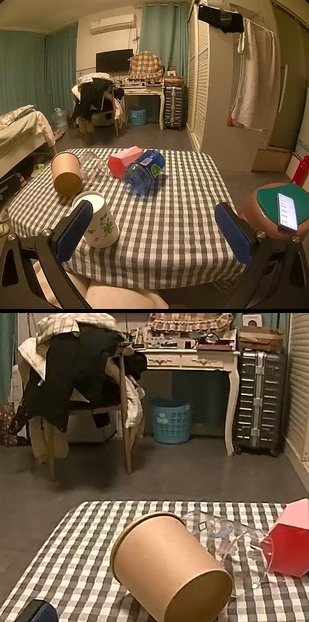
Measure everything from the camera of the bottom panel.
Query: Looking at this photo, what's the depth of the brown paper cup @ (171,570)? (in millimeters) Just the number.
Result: 280
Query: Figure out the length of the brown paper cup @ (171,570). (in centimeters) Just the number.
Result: 11.7
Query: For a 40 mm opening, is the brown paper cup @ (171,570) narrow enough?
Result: No
